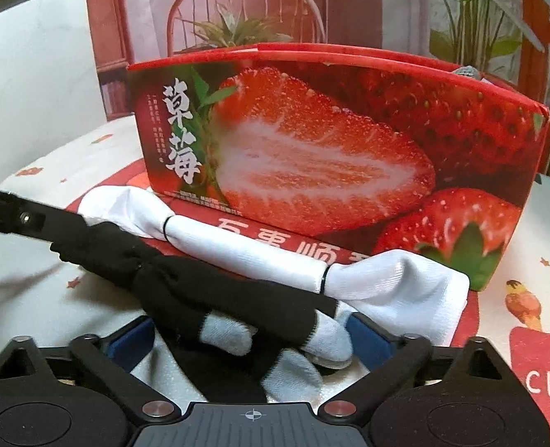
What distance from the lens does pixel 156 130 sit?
25.8cm

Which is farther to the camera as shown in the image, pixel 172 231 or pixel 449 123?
pixel 172 231

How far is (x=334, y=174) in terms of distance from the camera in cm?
20.0

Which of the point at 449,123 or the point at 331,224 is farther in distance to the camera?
the point at 331,224

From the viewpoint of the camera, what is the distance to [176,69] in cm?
21.1

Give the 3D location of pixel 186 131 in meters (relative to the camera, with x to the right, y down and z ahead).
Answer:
(-0.072, -0.077, 0.242)

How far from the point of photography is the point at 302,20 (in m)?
0.56

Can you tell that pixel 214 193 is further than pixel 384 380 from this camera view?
Yes

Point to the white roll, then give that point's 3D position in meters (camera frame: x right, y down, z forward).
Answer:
[264,254], at (-0.006, 0.019, 0.189)

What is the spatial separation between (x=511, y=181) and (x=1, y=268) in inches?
15.64

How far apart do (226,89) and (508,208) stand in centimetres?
20.1

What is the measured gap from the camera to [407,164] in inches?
6.75

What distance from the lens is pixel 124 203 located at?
0.23 metres

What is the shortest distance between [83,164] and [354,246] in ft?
1.34

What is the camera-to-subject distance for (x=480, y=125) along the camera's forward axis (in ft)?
0.44

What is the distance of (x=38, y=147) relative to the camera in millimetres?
961

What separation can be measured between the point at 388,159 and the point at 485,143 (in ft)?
0.20

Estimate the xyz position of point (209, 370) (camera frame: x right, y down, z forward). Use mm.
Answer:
(-30, 68, 129)
